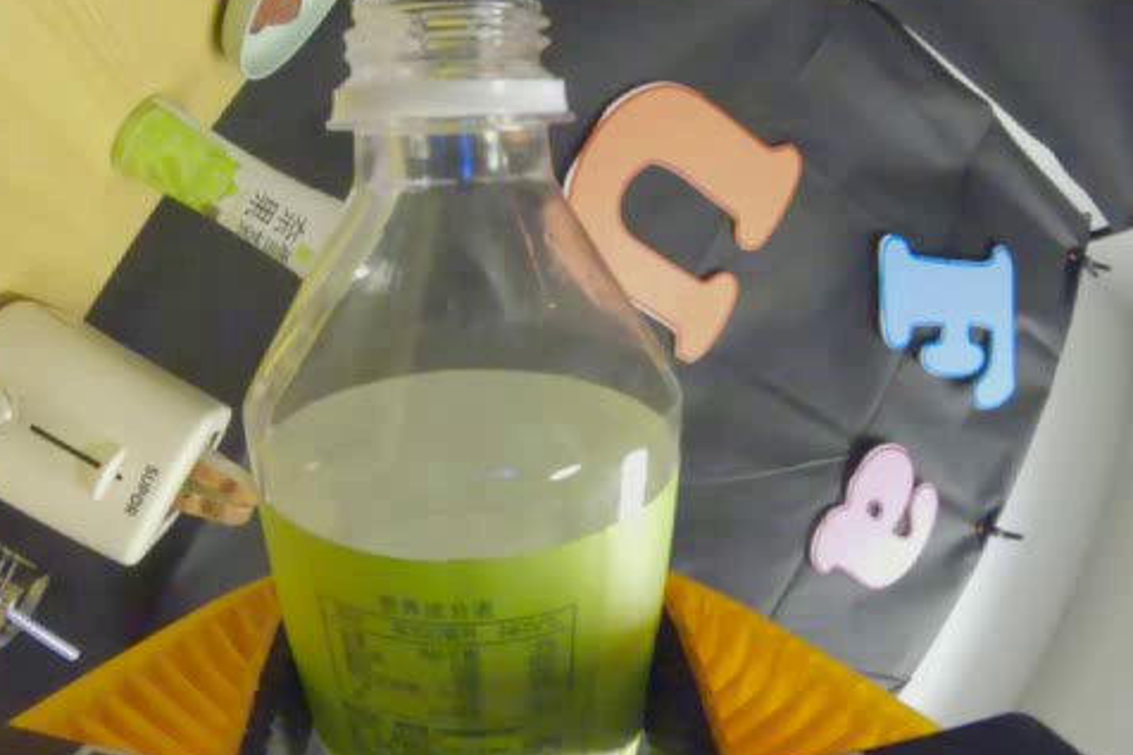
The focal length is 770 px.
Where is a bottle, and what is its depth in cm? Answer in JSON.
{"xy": [460, 403], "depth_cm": 9.3}
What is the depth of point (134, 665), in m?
0.095
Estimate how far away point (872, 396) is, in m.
1.003
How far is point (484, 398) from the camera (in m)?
0.094
